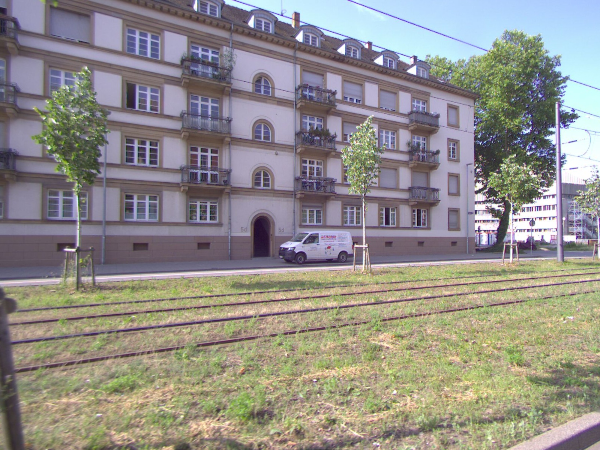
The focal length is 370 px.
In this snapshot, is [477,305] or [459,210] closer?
[477,305]

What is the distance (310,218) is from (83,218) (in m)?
14.4

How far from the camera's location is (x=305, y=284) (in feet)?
38.3

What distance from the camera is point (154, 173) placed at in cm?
2286

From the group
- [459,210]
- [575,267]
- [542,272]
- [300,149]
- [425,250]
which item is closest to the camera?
[542,272]

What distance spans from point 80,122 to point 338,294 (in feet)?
27.1

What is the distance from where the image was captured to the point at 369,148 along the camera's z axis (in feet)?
46.7

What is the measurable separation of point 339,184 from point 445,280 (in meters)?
17.1

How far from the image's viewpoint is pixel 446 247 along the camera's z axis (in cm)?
3353

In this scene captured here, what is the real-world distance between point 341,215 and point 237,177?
847 cm

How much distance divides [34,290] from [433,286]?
11.2 meters

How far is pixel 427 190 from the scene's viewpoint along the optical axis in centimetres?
3264

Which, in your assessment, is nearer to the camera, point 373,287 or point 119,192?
point 373,287

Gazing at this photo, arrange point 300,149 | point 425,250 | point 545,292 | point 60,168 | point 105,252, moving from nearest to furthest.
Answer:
point 545,292
point 60,168
point 105,252
point 300,149
point 425,250

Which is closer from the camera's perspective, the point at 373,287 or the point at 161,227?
the point at 373,287

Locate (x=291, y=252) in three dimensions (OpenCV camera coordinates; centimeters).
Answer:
(-45, 160, 2198)

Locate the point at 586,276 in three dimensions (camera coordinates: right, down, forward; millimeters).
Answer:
(10668, 1857, 13071)

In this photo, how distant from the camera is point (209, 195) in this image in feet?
80.3

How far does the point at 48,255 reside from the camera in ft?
67.4

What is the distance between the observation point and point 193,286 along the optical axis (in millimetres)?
11209

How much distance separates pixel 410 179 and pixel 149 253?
2171 centimetres

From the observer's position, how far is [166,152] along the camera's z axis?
76.0 ft

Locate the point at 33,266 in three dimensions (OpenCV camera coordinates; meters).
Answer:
(-13.12, 1.95, 19.15)
